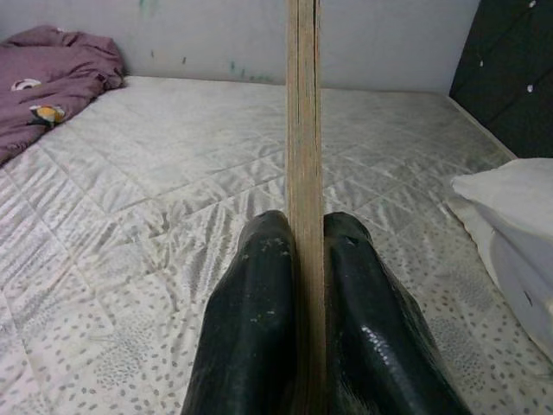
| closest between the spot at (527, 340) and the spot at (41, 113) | The spot at (527, 340) |
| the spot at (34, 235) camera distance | 61 cm |
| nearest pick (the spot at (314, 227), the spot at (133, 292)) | The spot at (314, 227) |
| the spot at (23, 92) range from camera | 104 cm |
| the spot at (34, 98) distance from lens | 101 cm |
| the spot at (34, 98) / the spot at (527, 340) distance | 127 cm |
